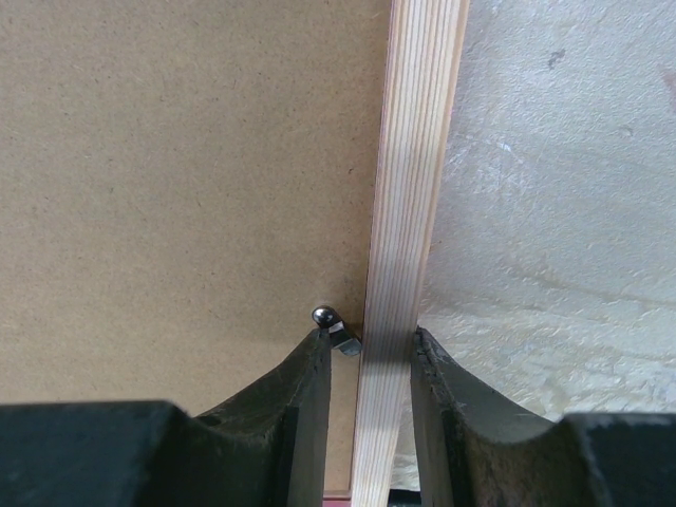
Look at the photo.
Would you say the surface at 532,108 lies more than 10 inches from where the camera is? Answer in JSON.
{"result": false}
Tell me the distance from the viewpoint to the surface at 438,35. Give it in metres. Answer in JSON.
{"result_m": 0.104}
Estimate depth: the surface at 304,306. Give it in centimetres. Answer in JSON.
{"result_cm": 15.0}
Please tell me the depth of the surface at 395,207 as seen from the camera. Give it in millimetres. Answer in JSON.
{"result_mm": 124}
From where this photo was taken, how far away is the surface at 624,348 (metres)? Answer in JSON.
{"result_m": 0.163}
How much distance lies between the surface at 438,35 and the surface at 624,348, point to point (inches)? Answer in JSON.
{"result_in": 5.3}
